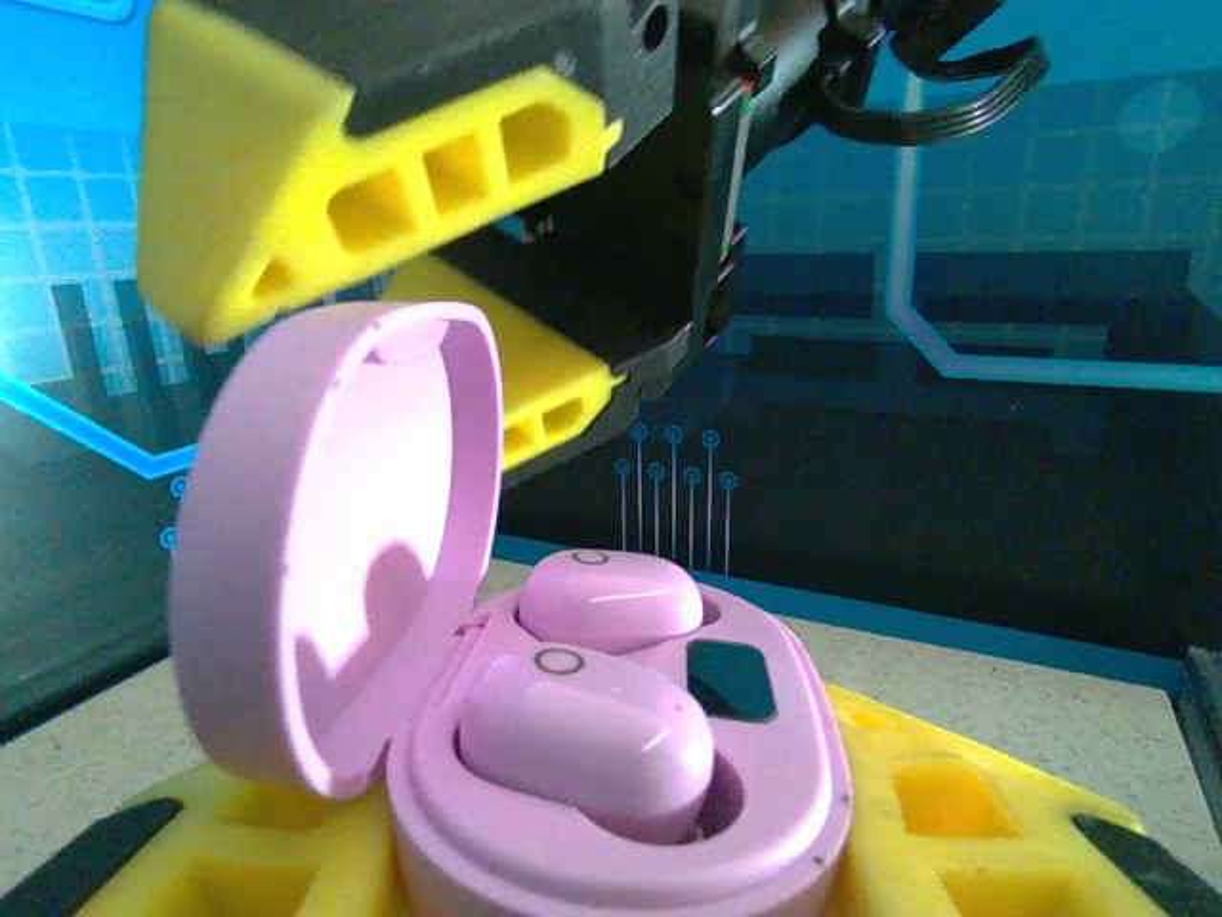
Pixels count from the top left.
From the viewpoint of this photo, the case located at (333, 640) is 6.7 centimeters away.
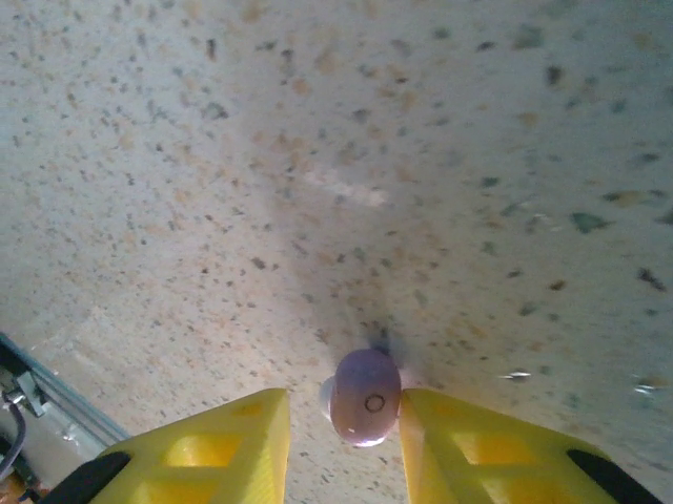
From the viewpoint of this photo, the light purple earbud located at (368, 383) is 8.8 centimeters away.
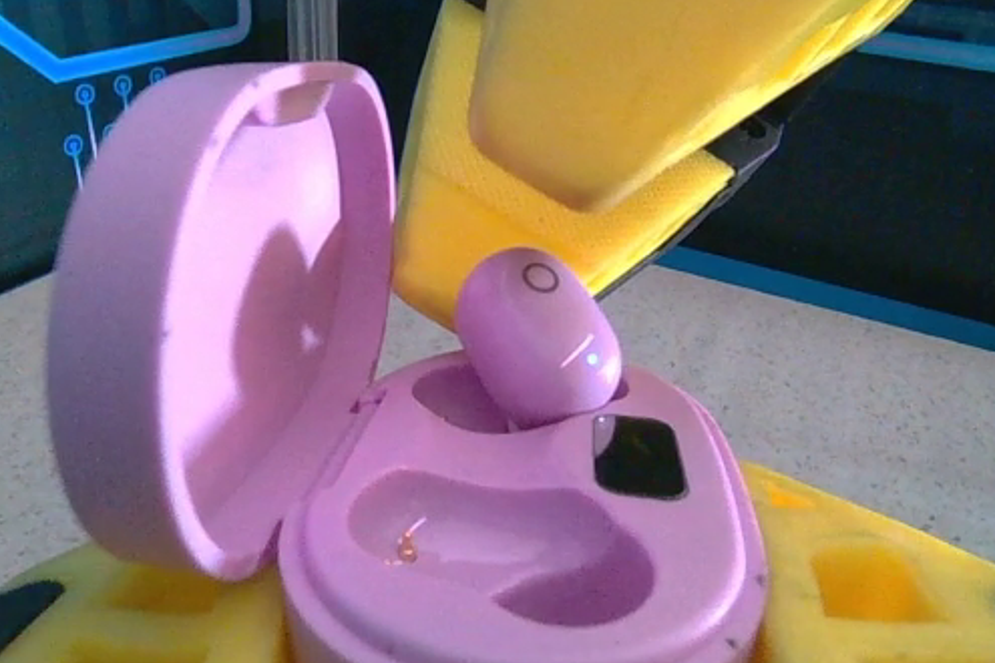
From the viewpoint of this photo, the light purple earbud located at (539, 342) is 8.1 centimeters away.
